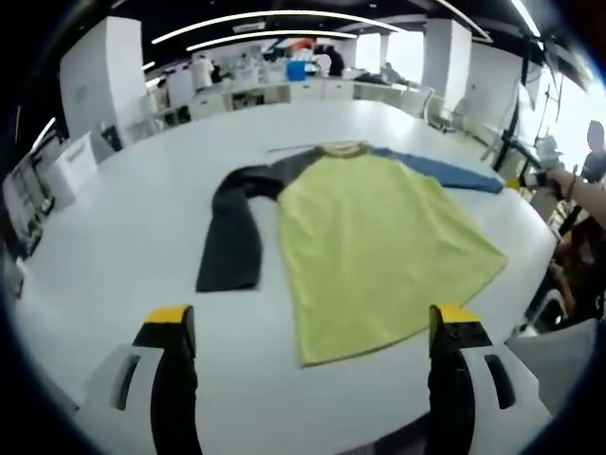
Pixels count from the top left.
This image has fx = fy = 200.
### Camera-to-thin strip at pixel x=289, y=148 range?
Approx. 487 mm.

### Camera-to-white table at pixel x=142, y=218 range?
Approx. 313 mm.

### Camera-to-spot at pixel x=375, y=333 range?
Approx. 183 mm.

### Camera-to-spot at pixel x=440, y=91 range?
Approx. 2815 mm.

### Camera-to-spot at pixel x=334, y=371 range?
Approx. 157 mm.

### Camera-to-spot at pixel x=385, y=196 range?
Approx. 339 mm.

### How far does the spot at pixel x=324, y=277 lie from the point of view of this shot?
Approx. 235 mm.

